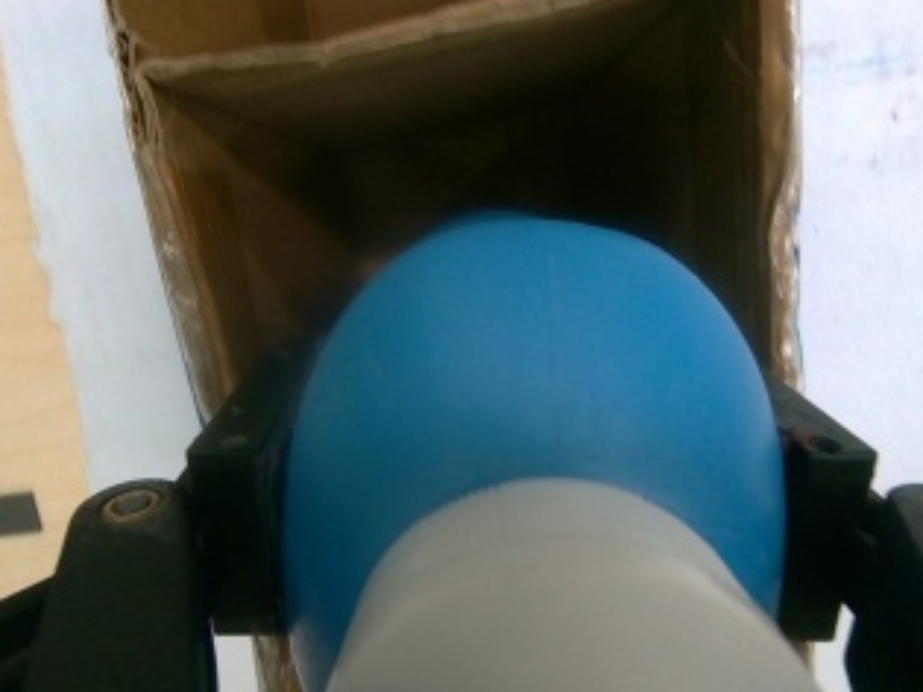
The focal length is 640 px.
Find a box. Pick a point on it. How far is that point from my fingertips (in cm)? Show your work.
Where the fingertips would meet: at (490, 384), depth: about 11.4 cm
Box: at (590, 115), depth: about 21.3 cm
Ahead = object depth - fingertip depth = 21.3 - 11.4 = 9.9 cm
Right of the fingertips: about 4.2 cm
Down from the fingertips: about -8.3 cm
Total distance = sqrt(ahead^2 + right^2 + down^2) = sqrt(9.9^2 + 4.2^2 + (-8.3)^2) = 13.6 cm
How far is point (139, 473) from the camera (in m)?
0.292
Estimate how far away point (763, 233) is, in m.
0.099
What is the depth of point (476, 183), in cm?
25.2
